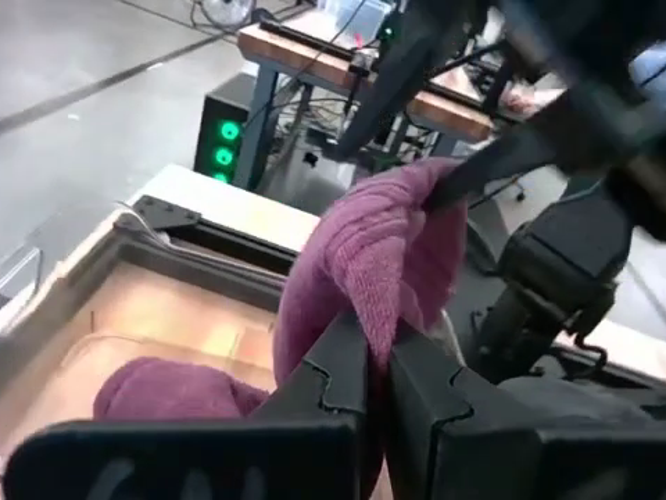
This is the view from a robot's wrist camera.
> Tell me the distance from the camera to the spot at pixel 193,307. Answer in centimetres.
34.7 cm
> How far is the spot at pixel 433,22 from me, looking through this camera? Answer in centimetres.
15.9 cm
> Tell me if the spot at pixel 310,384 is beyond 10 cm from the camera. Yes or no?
No
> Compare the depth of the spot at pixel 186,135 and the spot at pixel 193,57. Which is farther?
The spot at pixel 193,57
